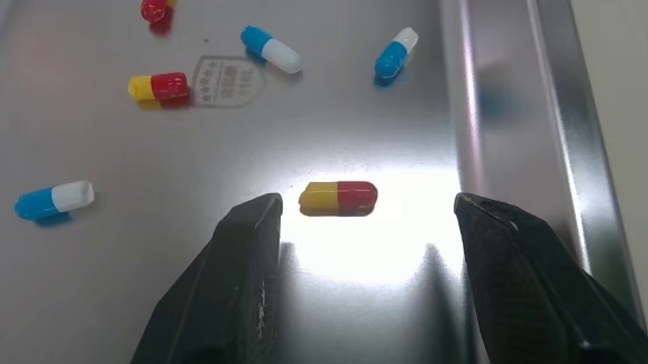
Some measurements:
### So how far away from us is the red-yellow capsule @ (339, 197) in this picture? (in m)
around 0.119 meters

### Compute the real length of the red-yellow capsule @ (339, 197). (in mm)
around 21 millimeters

